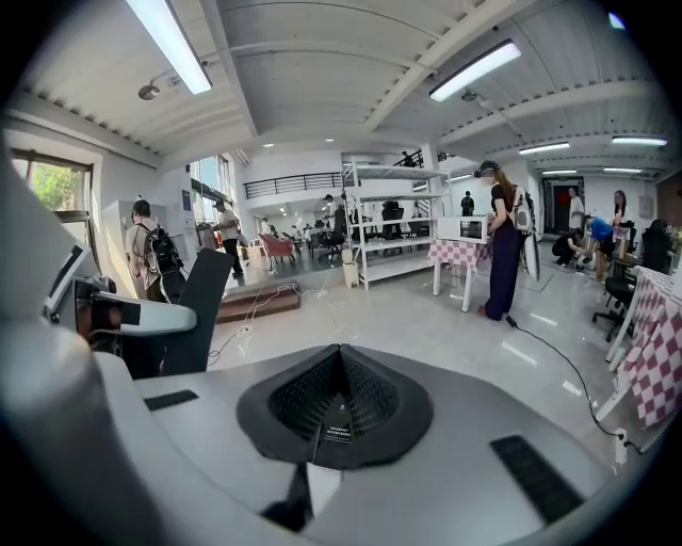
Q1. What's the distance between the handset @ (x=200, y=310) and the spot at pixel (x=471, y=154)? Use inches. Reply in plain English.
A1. The distance from the handset @ (x=200, y=310) to the spot at pixel (x=471, y=154) is 214 in.

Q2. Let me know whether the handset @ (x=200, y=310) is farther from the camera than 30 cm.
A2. Nope

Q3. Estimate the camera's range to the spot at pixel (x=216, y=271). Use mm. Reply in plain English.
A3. The spot at pixel (x=216, y=271) lies at roughly 161 mm from the camera.

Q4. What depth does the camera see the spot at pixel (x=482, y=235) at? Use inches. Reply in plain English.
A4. The camera is separated from the spot at pixel (x=482, y=235) by 45 in.

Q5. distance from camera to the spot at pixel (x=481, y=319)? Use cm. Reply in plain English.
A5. The estimated depth of the spot at pixel (x=481, y=319) from the camera is 131 cm.

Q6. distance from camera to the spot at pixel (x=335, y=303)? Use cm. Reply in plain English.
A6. From where the picture was taken, the spot at pixel (x=335, y=303) is about 217 cm away.

